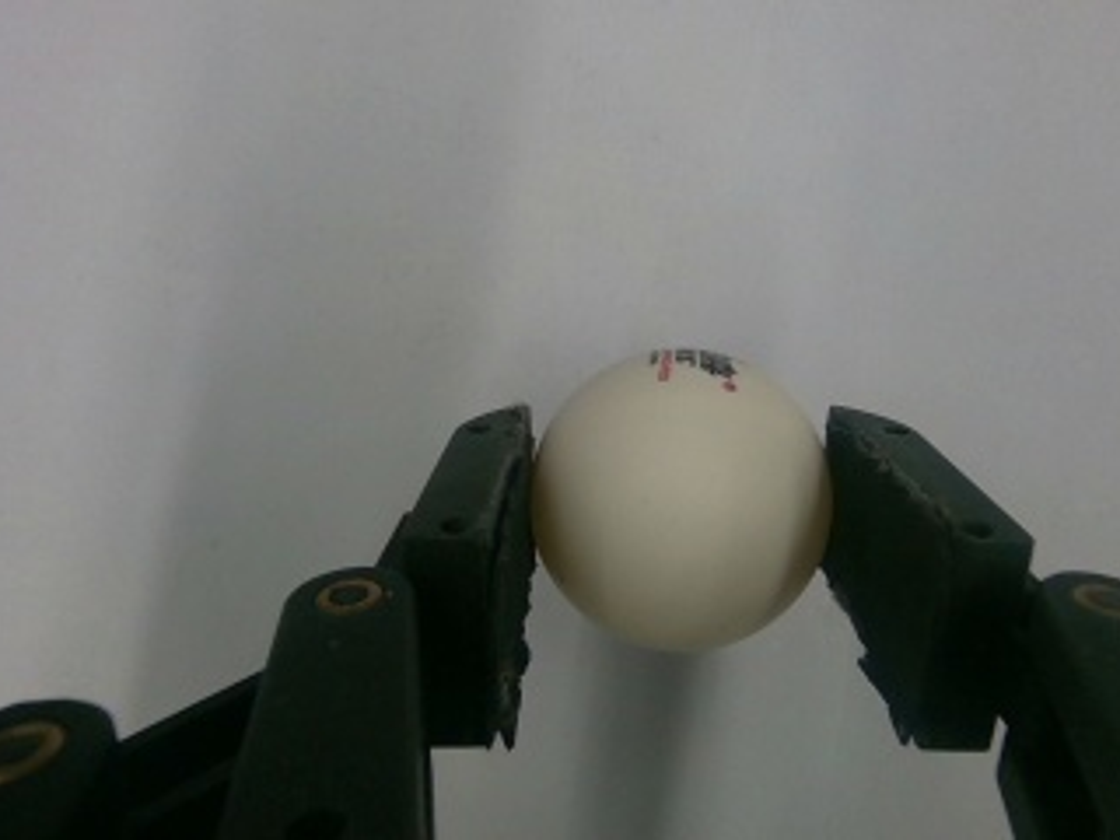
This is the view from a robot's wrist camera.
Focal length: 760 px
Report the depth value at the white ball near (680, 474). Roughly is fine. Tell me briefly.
About 8 cm.
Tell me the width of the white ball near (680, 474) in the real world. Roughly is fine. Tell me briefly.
It's about 3 cm across.
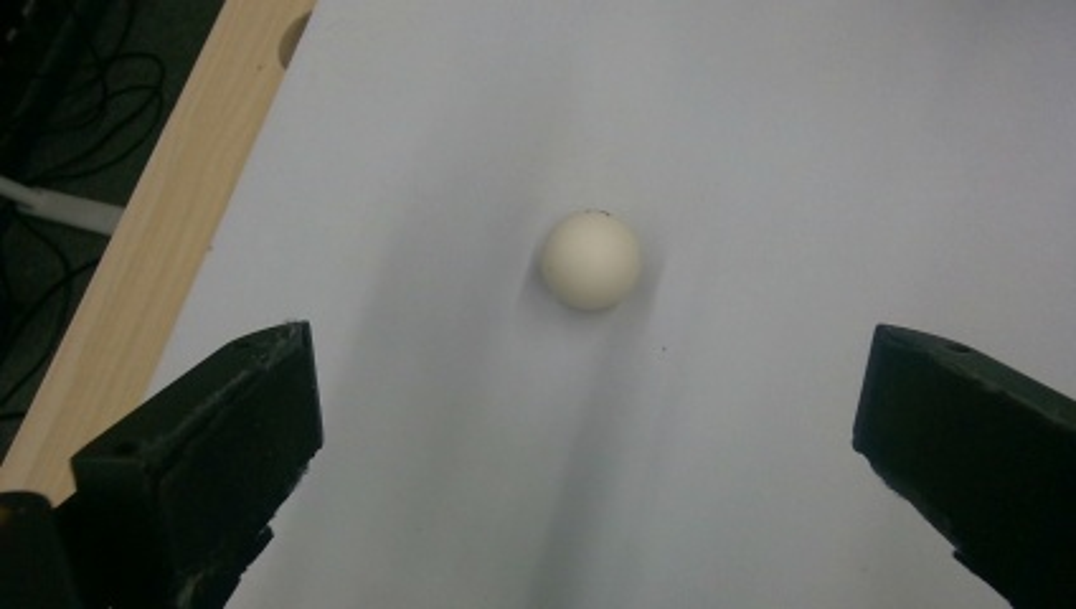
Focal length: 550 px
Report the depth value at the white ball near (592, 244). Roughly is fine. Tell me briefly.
About 21 cm.
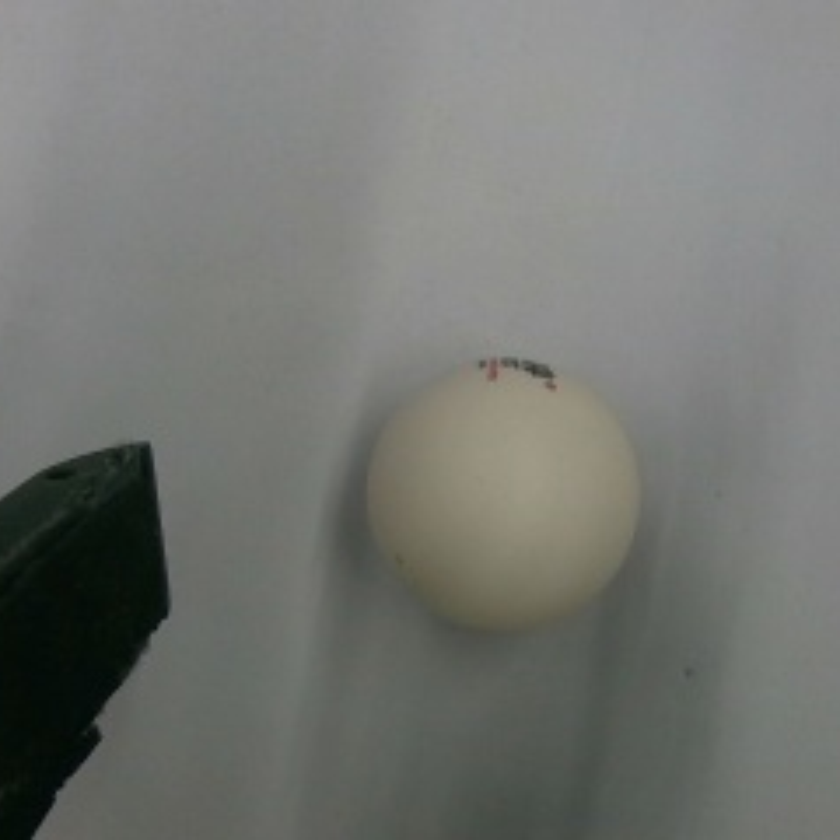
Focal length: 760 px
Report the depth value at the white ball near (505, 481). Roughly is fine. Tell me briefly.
About 10 cm.
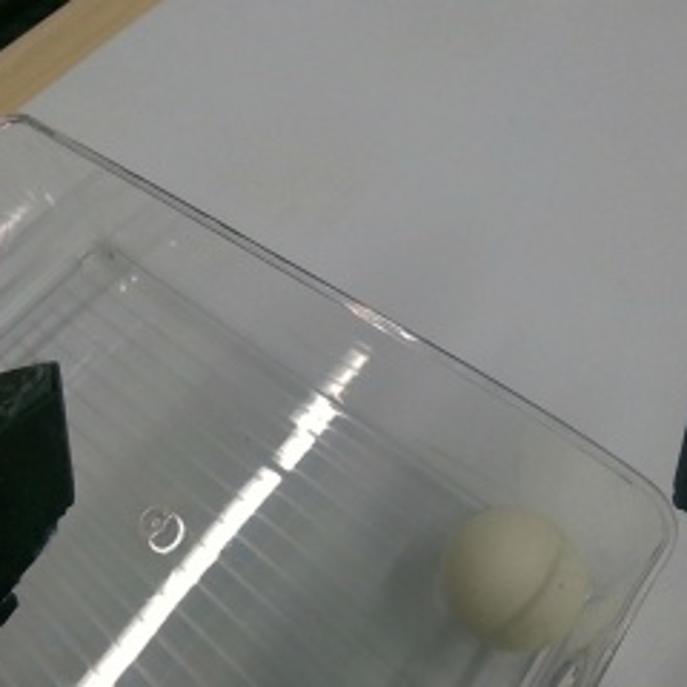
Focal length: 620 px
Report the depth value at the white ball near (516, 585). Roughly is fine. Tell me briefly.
About 17 cm.
